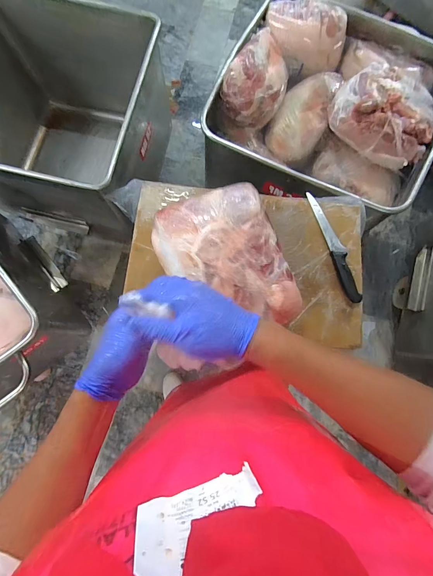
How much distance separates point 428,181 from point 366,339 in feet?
2.953

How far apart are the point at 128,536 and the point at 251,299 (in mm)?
421

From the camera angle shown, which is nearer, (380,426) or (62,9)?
(380,426)

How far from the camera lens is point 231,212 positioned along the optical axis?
0.585 meters

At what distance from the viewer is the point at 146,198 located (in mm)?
758

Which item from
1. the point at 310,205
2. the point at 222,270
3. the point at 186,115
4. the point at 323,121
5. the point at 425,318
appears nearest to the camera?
the point at 222,270

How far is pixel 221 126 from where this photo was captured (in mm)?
1010

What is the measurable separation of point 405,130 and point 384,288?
0.834m

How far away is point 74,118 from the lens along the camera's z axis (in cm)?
138.0

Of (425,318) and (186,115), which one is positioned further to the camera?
(186,115)

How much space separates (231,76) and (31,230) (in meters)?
1.148

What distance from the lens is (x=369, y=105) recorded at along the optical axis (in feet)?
2.782

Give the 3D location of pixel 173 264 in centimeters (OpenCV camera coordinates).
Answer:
(-7.1, -4.0, 50.4)

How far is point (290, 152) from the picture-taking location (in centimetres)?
100.7

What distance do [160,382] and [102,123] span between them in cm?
122.6

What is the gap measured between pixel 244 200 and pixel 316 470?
1.573 ft

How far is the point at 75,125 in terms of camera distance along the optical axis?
1403 millimetres

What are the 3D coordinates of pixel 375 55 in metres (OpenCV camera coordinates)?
(0.544, -0.797, 1.036)

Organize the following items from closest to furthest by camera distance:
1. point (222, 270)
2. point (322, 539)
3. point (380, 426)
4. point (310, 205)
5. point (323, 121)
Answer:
point (322, 539), point (380, 426), point (222, 270), point (310, 205), point (323, 121)

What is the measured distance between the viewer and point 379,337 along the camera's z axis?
4.763 ft

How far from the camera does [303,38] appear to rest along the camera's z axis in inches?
38.85

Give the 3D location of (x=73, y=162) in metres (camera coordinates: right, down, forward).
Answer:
(-0.646, -0.568, 1.364)

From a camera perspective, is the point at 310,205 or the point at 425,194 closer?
the point at 310,205
